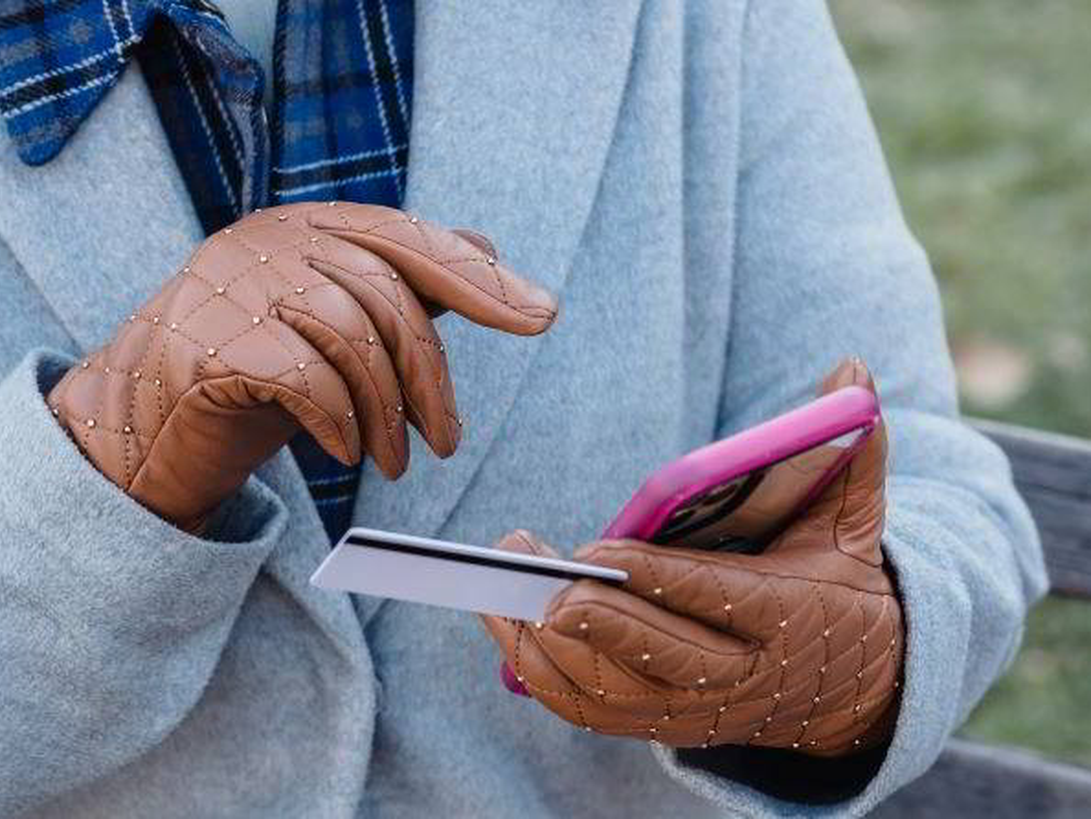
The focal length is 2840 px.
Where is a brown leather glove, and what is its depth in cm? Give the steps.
Pixel: (287, 353)
Edges: (74, 437), (504, 269)
Apparent size = sqrt((504 - 74)^2 + (437 - 269)^2) = 462 px
Real size: about 12.4 cm
Depth = focal length * real size / apparent size = 2840 * 12.4 / 462 = 76.2 cm
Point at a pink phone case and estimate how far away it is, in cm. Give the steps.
Pixel: (750, 459)
Edges: (603, 533), (875, 401)
Apparent size = sqrt((875 - 603)^2 + (533 - 401)^2) = 302 px
Real size: about 8.2 cm
Depth = focal length * real size / apparent size = 2840 * 8.2 / 302 = 77.1 cm
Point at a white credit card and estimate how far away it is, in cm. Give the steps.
Pixel: (452, 575)
Edges: (324, 560), (625, 579)
Apparent size = sqrt((625 - 324)^2 + (579 - 560)^2) = 302 px
Real size: about 7.8 cm
Depth = focal length * real size / apparent size = 2840 * 7.8 / 302 = 73.4 cm
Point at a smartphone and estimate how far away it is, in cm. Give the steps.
Pixel: (750, 478)
Edges: (603, 537), (878, 412)
Apparent size = sqrt((878 - 603)^2 + (537 - 412)^2) = 302 px
Real size: about 8.3 cm
Depth = focal length * real size / apparent size = 2840 * 8.3 / 302 = 78.1 cm
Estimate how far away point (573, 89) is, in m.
0.90
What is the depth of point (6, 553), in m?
0.81
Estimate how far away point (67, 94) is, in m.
0.86
